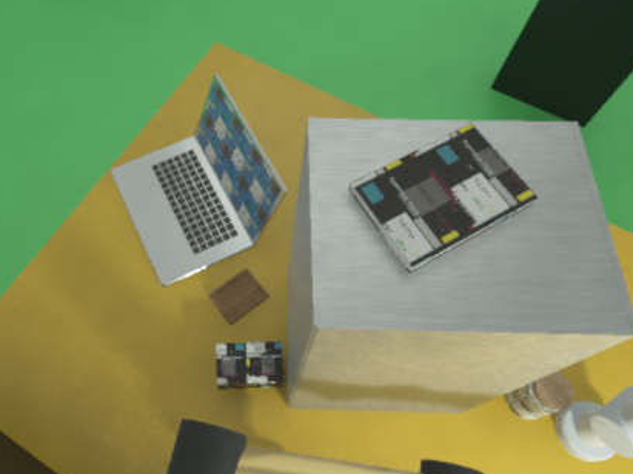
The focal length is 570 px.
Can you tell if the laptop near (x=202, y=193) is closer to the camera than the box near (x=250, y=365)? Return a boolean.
False
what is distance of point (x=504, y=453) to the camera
118.3 cm.
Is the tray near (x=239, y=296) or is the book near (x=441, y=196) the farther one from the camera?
The tray.
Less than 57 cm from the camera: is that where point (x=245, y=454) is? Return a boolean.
False
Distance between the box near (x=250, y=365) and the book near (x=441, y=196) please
60.4 cm.
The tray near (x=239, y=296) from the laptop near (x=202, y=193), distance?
27.0 cm.
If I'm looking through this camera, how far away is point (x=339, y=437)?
116.0 cm.
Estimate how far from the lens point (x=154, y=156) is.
137.0 cm.
